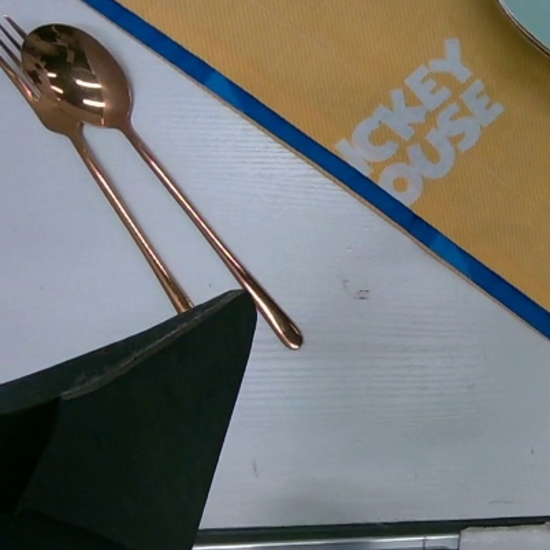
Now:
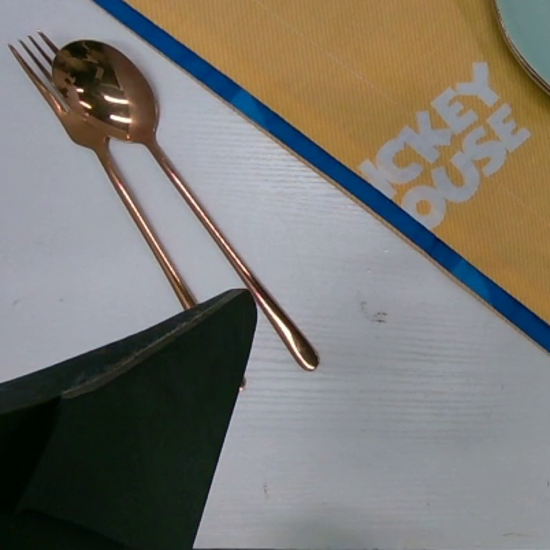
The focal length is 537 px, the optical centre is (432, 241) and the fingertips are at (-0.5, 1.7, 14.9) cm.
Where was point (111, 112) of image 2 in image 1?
[84, 97]
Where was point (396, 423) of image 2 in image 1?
[381, 398]
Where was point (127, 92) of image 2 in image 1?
[100, 76]
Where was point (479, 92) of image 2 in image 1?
[452, 68]
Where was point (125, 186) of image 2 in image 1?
[102, 172]
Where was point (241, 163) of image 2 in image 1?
[218, 146]
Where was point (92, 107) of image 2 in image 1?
[64, 92]
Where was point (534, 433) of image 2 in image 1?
[517, 402]
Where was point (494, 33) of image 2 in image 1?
[469, 5]
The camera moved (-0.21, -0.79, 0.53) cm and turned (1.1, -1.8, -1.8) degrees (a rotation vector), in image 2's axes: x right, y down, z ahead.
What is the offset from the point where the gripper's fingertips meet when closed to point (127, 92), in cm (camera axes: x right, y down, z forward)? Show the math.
In image 1: (100, 76)
Lens distortion: small
With the camera's turn undone = (100, 76) rotated by (-1.1, 1.8, 1.8) degrees = (130, 80)
Disparity in y = 80 - 92 = -12 px
Pixels from centre = 80 - 241 = -161 px
Depth = (focal length * move down - pixels from centre * move ahead) / disparity = (537 * (-0.79) - (-161) * 0.53) / (-12) = (-424.23 - (-85.33)) / (-12) = -338.9 / (-12) = 28.2 cm
Right of the camera ~ -16.2 cm
Down from the camera ~ -7.9 cm
From the fingertips = (right, down, depth) - fingertips = (-16.2, -7.9, 28.2) - (-0.5, 1.7, 14.9) = (-15.7, -9.6, 13.3) cm
Would the fingertips close on that exact spot? no
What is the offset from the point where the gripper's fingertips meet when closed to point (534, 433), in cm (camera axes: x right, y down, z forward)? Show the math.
In image 1: (517, 402)
Lens distortion: small
With the camera's turn undone = (517, 402) rotated by (-1.1, 1.8, 1.8) degrees = (530, 417)
Disparity in y = 417 - 433 = -16 px
Pixels from centre = 417 - 241 = 176 px
Depth = (focal length * move down - pixels from centre * move ahead) / disparity = (537 * (-0.79) - 176 * 0.53) / (-16) = (-424.23 - 93.28) / (-16) = -517.51 / (-16) = 32.3 cm
Right of the camera = (x - centre x) * depth / focal length = (534 - 432) * 32.3 / 537 = 6.1 cm
Down from the camera = (y - centre y) * depth / focal length = (433 - 241) * 32.3 / 537 = 11.5 cm
From the fingertips = (right, down, depth) - fingertips = (6.1, 11.5, 32.3) - (-0.5, 1.7, 14.9) = (6.6, 9.8, 17.4) cm
Would the fingertips close on that exact spot? no
